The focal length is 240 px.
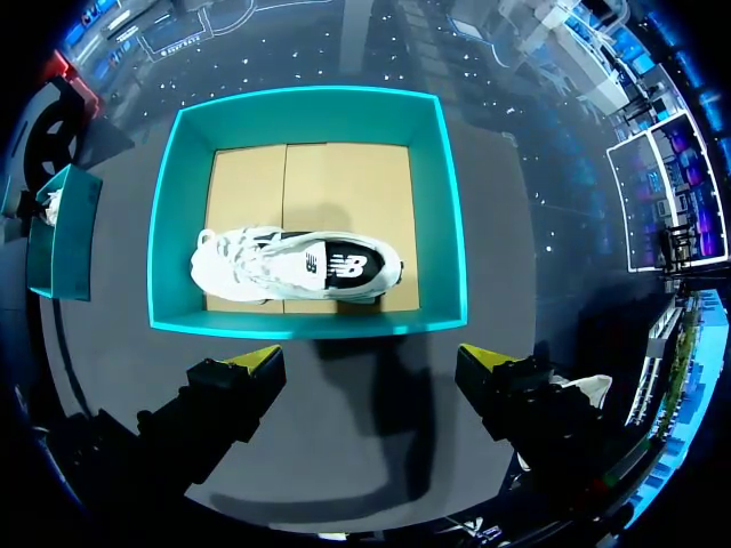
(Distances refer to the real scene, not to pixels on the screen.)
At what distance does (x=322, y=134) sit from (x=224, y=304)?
1.032 ft

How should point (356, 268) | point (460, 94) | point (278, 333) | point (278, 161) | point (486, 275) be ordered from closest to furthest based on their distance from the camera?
point (278, 333)
point (356, 268)
point (278, 161)
point (486, 275)
point (460, 94)

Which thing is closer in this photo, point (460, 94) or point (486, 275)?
point (486, 275)

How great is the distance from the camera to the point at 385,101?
0.27m

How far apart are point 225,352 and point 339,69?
23.64 inches

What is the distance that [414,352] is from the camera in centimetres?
37.4

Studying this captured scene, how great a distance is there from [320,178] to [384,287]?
21.5cm

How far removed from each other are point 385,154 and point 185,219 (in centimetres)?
34.3

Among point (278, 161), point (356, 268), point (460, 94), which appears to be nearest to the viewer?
point (356, 268)

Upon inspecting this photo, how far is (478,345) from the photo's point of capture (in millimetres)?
392

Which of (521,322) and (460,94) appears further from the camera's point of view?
(460,94)

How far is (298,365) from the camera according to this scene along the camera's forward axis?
0.35 m

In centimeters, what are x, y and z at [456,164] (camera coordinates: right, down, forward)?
(16.4, -18.8, 41.8)

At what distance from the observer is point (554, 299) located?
46.02 inches

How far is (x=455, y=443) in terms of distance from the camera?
37.0cm

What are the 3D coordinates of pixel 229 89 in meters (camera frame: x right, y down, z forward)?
(-0.311, -0.382, 0.361)

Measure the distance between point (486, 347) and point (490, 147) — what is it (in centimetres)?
41.2

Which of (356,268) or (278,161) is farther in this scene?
(278,161)

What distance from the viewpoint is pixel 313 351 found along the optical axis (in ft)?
1.15

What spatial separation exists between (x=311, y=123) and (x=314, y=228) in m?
0.17

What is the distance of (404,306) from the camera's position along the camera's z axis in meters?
0.37

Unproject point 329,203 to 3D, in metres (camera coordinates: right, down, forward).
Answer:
(-0.064, -0.094, 0.370)

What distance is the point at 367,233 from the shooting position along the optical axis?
37.5 centimetres
